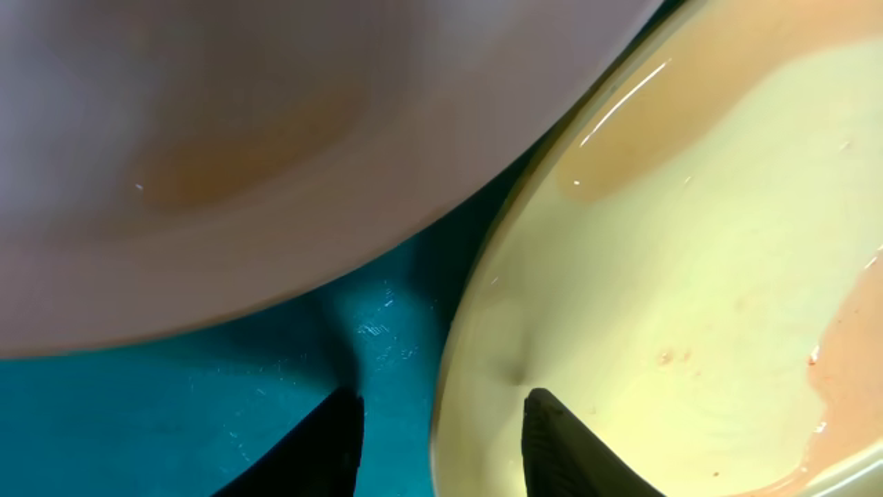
### If this photo were printed on thin paper and viewed from the back against a light, which side would the pale yellow plate at x=690, y=276 be on, right or left?
[A] right [B] left
B

### Would rotating the camera to the right push the bare tray at x=138, y=413 further from the centre of view?
[A] no [B] yes
B

